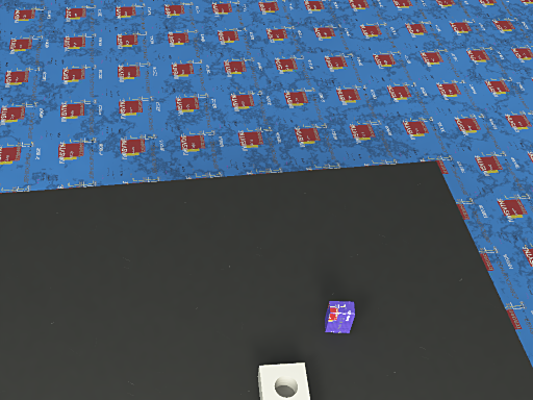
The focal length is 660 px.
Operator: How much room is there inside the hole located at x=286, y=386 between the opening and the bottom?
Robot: 0.03 m
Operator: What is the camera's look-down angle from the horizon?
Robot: 48 deg
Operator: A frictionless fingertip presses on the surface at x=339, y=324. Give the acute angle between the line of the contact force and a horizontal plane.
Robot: 0 deg
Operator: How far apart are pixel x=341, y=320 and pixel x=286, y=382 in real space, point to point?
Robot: 0.11 m
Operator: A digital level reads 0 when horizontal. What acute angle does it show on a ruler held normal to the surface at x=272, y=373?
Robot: 89 deg
